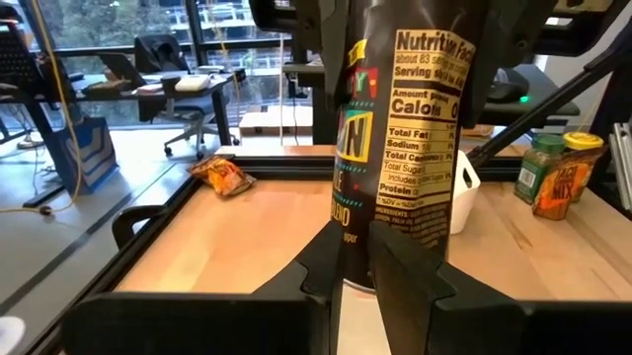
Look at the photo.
As far as I can tell, point column 355, row 202 is 0.1 m from the camera.
Of point column 85, row 211 and point column 416, row 244, the one nearer the lens is point column 416, row 244.
The actual distance between point column 355, row 202 and point column 85, row 211 is close to 2.6 m.
The range from the camera to point column 186, row 89 is 1.7 m.
From the lens, point column 40, row 164 is about 2.8 m away.
The depth of point column 466, row 83 is 0.1 m.
The camera is separated from point column 23, row 297 by 1.5 m.
